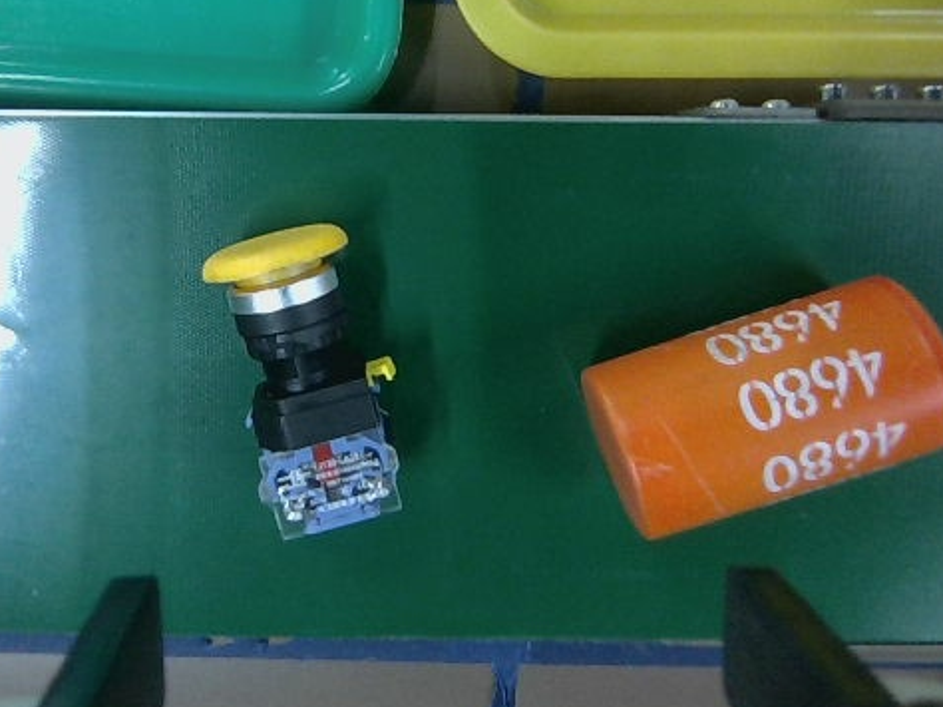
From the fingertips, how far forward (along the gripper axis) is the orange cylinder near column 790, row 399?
Estimated 6.1 cm.
